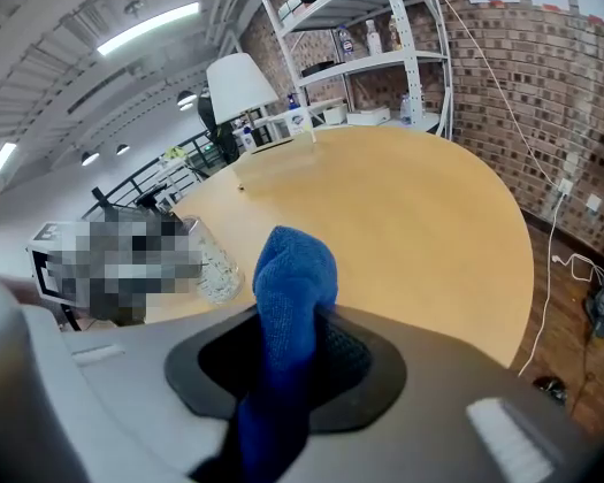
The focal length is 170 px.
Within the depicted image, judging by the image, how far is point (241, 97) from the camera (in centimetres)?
34.8

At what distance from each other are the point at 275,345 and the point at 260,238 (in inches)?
9.46

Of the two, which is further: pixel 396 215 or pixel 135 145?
pixel 135 145

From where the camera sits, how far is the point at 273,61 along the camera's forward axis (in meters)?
1.636

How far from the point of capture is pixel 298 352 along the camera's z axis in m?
0.080

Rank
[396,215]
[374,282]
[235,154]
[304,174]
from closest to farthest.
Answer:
[374,282] → [396,215] → [304,174] → [235,154]

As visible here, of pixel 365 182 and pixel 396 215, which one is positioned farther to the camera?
pixel 365 182

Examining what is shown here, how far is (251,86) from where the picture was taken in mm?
341

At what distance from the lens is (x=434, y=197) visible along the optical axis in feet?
0.804

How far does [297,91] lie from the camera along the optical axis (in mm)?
1052

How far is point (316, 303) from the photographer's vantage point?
92mm

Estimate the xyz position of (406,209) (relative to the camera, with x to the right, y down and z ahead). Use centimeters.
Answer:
(16.4, -4.5, 24.8)

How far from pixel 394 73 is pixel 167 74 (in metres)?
4.291

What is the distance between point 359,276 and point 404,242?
0.256ft

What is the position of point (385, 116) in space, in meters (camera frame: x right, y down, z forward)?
(0.561, -0.784, 0.894)

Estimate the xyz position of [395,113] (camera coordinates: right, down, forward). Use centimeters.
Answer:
(70.5, -90.9, 98.6)

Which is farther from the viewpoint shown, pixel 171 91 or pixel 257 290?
pixel 171 91

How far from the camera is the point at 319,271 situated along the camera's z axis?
0.094 metres

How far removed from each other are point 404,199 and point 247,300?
286 mm

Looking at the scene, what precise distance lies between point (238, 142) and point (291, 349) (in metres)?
2.910

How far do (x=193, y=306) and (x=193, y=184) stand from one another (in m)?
3.245

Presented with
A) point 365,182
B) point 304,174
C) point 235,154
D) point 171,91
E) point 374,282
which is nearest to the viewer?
point 374,282

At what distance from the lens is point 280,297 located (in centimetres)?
8.2
